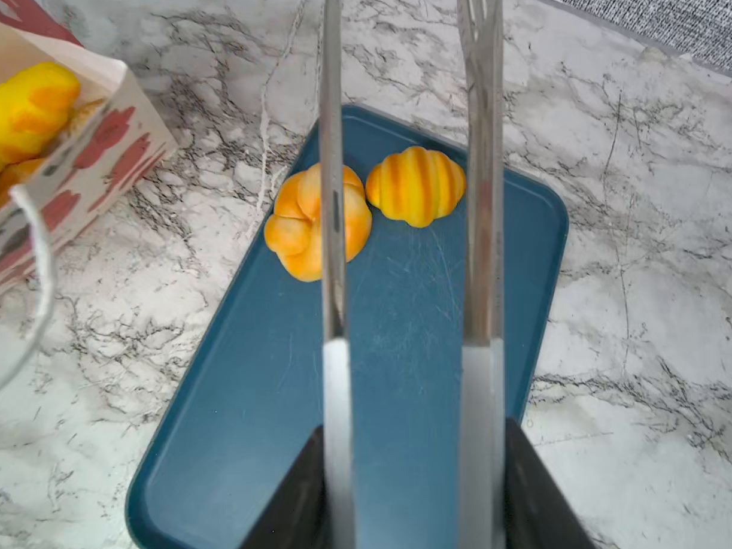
distance from fingertips to the tray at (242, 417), in inches? Just the number.
=> 11
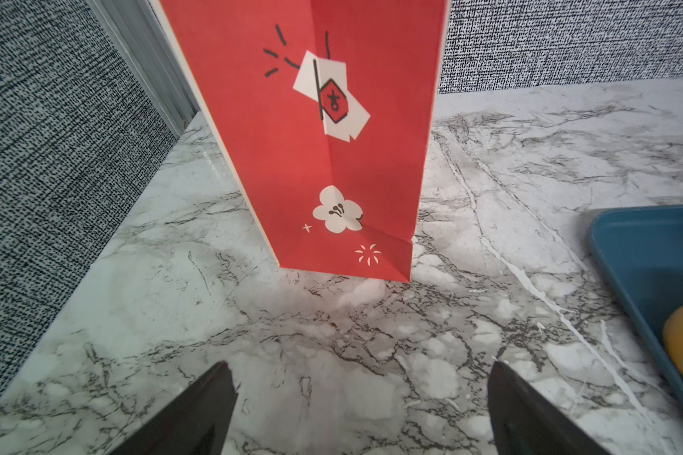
distance from fingertips to the blue tray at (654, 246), in inches? Just the number.
=> 10
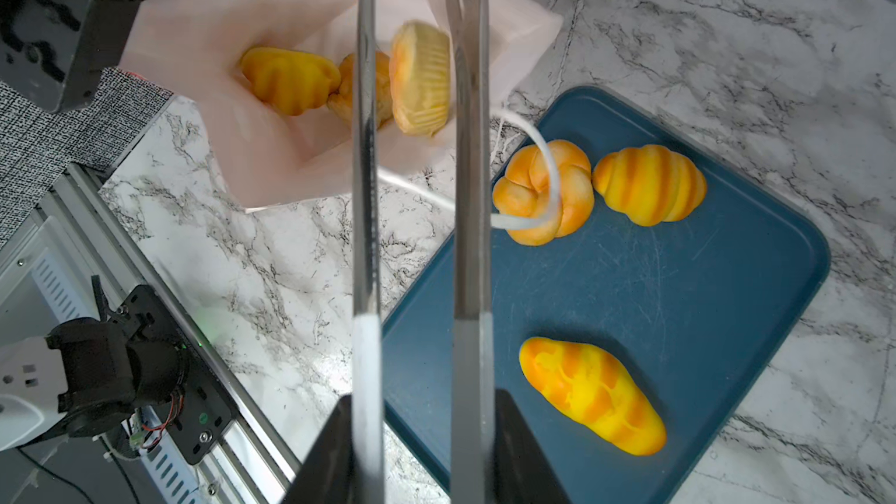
distance from fingertips to the blue tray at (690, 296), in inches? Just the number.
=> 14
